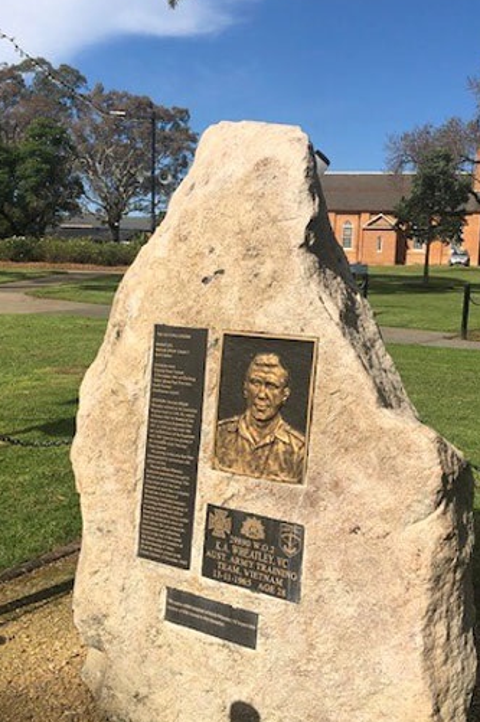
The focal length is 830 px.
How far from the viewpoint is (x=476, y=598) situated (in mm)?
4863

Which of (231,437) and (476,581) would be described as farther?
(476,581)

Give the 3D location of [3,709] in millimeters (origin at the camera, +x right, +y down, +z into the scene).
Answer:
(-1033, 1524, 3563)

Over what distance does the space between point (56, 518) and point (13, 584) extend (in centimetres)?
113

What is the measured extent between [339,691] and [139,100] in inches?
2927

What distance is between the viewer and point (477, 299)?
1142 inches

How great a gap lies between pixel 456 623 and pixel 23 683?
208 centimetres

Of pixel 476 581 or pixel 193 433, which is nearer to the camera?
pixel 193 433

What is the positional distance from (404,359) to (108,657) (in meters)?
10.9

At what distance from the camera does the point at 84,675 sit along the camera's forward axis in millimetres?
3647

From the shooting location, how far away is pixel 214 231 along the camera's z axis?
3.30m

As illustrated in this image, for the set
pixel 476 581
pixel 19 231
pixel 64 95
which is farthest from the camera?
pixel 64 95

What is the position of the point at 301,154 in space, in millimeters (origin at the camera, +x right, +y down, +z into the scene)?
(237, -789, 3217)

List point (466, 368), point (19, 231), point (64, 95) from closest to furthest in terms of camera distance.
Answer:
point (466, 368) → point (19, 231) → point (64, 95)

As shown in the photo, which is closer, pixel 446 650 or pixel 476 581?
pixel 446 650

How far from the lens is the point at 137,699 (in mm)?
3455

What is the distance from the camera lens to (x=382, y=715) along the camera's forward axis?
9.37 ft

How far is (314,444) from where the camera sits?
300 centimetres

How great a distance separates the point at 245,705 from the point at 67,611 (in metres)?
1.70

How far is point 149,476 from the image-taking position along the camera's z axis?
342 cm

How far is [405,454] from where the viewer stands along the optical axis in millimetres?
2807

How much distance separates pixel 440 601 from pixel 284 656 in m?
0.64

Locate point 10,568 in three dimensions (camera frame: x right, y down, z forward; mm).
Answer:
(-1429, 1294, 5117)
